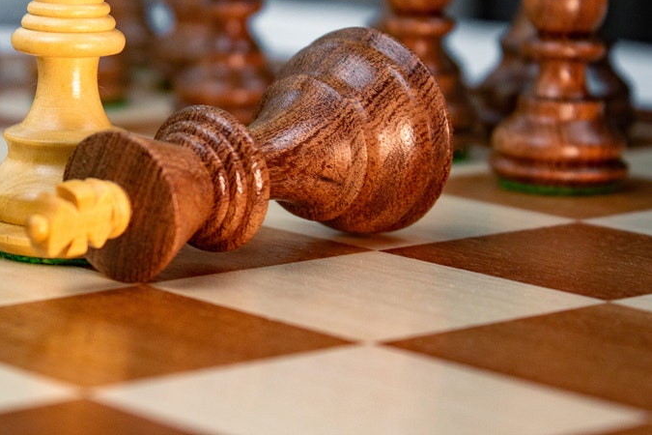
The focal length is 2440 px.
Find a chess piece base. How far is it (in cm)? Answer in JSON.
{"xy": [558, 150], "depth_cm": 52.0}
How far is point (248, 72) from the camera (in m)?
0.601
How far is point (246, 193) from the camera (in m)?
0.431
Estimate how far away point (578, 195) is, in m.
0.523
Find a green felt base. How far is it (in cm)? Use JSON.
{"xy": [557, 188], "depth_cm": 52.2}
